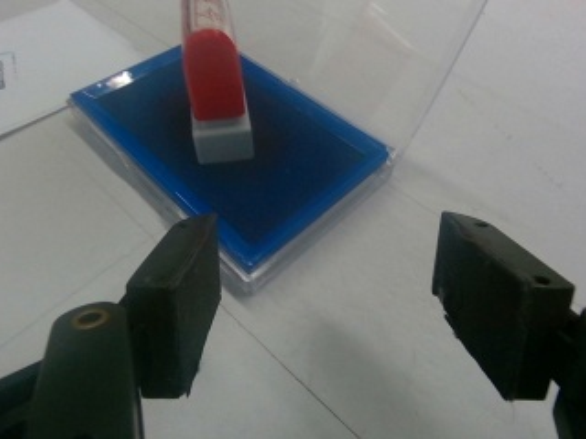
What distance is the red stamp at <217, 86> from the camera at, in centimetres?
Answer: about 15.0 centimetres
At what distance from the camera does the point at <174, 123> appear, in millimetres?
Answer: about 183 millimetres
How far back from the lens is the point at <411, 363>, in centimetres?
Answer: about 13.8 centimetres
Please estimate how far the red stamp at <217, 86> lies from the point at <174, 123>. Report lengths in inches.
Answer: about 1.7 inches
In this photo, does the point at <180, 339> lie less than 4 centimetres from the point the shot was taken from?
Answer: no
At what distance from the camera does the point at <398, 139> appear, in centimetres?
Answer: about 20.3 centimetres
